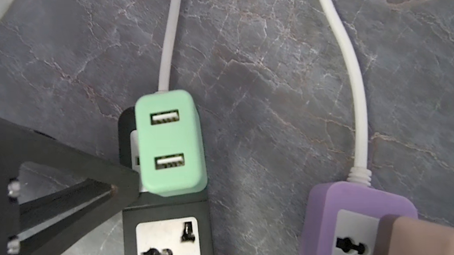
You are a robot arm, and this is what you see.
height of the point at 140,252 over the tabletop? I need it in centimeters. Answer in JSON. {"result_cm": 3.1}
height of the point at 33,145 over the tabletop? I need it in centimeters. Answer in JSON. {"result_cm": 8.7}
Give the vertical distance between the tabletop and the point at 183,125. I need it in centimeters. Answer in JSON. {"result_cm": 7.7}
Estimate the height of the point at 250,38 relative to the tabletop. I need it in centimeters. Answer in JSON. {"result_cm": 0.0}
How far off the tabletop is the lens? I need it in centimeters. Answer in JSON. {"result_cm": 20.0}
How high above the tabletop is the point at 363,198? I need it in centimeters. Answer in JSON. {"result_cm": 3.1}
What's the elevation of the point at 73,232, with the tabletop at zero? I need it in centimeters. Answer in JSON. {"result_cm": 5.9}
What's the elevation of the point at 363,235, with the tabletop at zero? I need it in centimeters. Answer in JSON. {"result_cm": 3.1}
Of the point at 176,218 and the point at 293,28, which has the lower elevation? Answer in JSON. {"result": "point at 293,28"}
